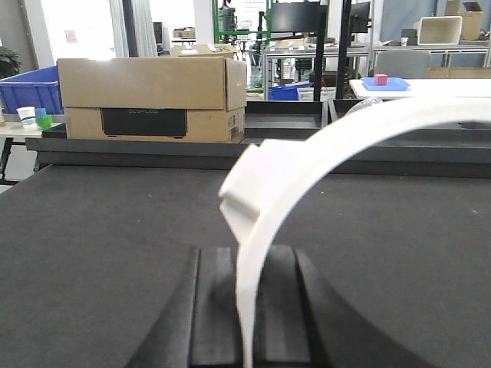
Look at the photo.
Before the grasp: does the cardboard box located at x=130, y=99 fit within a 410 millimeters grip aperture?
yes
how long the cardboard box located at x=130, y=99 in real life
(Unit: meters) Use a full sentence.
The overall length of the cardboard box located at x=130, y=99 works out to 0.495 meters.
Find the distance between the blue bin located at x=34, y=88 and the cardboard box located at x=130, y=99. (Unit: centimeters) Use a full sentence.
A string stretched from the blue bin located at x=34, y=88 to the cardboard box located at x=130, y=99 would measure 86.7 centimeters.
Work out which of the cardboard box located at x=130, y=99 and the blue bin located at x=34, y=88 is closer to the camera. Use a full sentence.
Measured from the camera, the closer of the cardboard box located at x=130, y=99 and the blue bin located at x=34, y=88 is the cardboard box.
